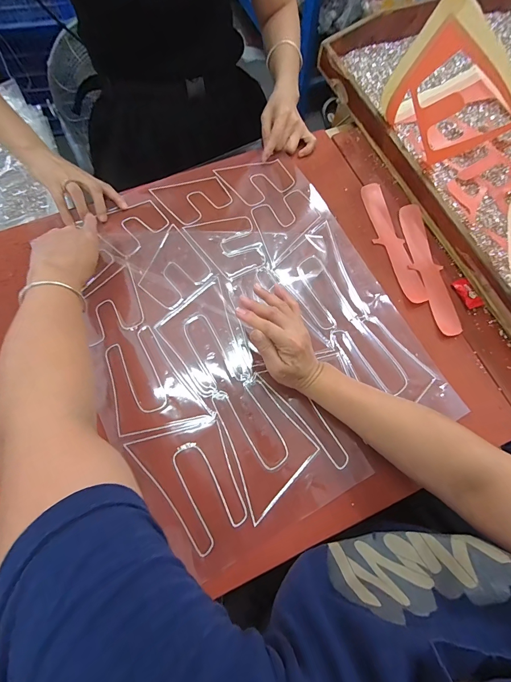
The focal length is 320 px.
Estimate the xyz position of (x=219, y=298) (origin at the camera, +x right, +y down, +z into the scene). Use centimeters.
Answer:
(-5.3, -6.5, 48.2)

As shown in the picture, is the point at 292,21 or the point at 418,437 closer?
the point at 418,437

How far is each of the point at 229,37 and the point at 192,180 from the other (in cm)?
33.6

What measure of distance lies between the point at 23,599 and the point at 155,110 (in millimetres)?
757

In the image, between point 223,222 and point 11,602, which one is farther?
point 223,222

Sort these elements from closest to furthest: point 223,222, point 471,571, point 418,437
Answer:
point 471,571, point 418,437, point 223,222

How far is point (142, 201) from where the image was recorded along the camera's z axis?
21.00 inches

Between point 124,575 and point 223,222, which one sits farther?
point 223,222

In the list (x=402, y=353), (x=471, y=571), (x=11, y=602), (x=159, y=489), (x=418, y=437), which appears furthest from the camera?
(x=402, y=353)

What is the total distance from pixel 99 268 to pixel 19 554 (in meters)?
0.415

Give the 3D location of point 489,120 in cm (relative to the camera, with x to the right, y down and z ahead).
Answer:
(44.7, -42.1, 61.4)

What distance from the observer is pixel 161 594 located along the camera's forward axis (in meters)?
0.155

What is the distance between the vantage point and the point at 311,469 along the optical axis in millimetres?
412

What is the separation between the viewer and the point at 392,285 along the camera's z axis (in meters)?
0.497

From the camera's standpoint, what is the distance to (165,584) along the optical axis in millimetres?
162

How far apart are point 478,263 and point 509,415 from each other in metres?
0.221

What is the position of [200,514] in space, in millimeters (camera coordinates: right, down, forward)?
(-68, 214, 394)

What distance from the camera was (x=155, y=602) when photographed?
0.492 feet

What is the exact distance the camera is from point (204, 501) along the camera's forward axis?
0.399 meters

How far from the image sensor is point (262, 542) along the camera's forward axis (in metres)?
0.387

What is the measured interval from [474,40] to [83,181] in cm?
55.5

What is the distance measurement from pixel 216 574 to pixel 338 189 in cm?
59.3

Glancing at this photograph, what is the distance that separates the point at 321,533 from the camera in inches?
15.55
